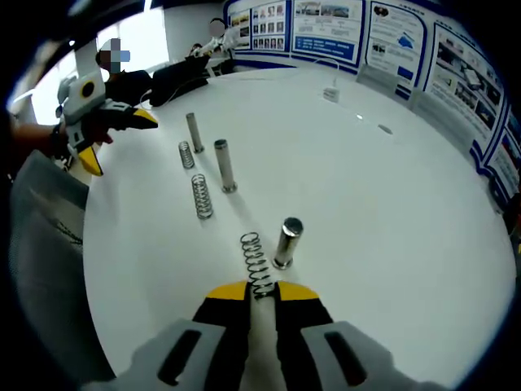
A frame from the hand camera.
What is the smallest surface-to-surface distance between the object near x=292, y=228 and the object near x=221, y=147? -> 8.3 cm
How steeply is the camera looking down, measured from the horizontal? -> 50 degrees
